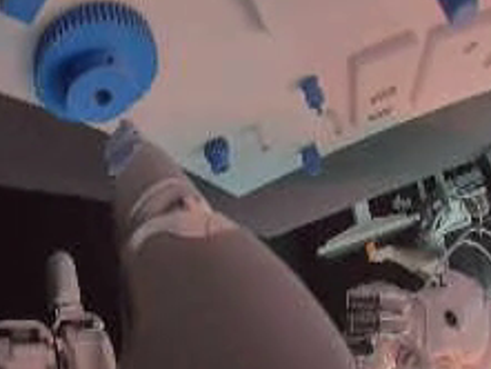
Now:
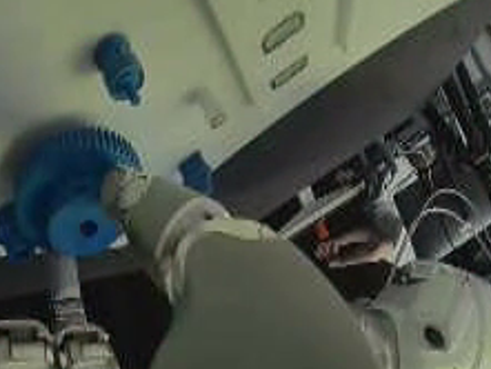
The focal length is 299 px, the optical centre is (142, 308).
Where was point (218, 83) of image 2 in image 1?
[342, 109]
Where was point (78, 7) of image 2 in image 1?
[310, 62]
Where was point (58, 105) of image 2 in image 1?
[276, 96]
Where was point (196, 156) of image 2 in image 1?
[314, 146]
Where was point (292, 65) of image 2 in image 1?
[383, 110]
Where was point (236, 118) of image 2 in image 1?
[345, 131]
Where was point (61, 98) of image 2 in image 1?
[279, 93]
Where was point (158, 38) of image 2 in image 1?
[329, 82]
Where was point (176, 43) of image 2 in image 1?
[334, 86]
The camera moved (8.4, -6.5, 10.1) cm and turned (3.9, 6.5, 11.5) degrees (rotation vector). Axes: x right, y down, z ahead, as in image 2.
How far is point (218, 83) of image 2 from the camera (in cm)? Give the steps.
Same point in image 1: (342, 109)
Lens distortion: too large to triangulate
Estimated depth: about 13.6 cm
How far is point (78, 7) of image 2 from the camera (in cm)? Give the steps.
Same point in image 1: (310, 62)
Lens distortion: too large to triangulate
Estimated depth: about 7.0 cm
